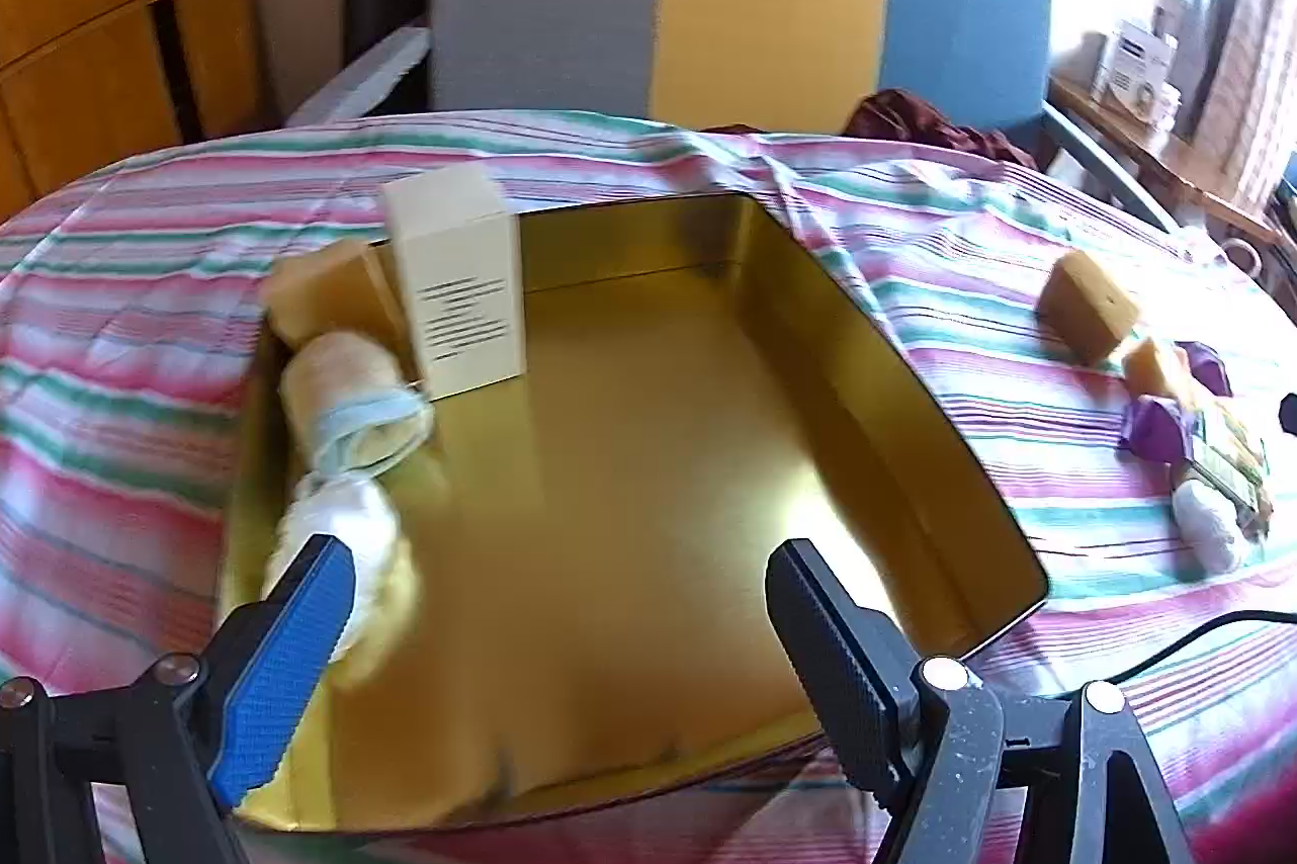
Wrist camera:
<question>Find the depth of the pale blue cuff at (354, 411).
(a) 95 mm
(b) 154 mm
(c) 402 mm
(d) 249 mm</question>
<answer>d</answer>
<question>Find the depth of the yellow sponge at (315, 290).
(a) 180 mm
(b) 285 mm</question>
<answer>b</answer>
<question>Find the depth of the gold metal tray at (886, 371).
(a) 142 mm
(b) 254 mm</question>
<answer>b</answer>
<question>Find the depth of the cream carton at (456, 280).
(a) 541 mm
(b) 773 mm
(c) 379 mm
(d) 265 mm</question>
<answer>d</answer>
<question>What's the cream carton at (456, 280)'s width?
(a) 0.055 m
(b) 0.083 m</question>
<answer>a</answer>
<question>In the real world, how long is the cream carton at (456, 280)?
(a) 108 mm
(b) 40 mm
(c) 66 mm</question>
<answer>a</answer>
